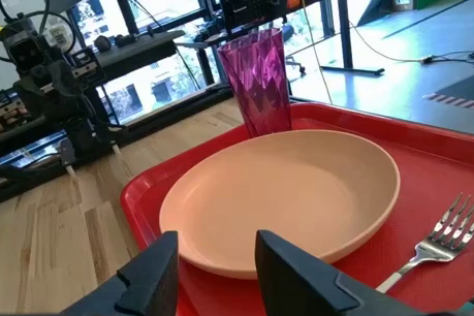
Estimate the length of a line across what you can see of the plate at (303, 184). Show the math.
True span ≈ 24.0 cm
Edges: (160, 227), (399, 178)
Span in the image = √((399 - 160)² + (227 - 178)²) = 244 px
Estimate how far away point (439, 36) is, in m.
3.07
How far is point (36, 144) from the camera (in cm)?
110.4
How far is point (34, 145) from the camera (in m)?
1.10
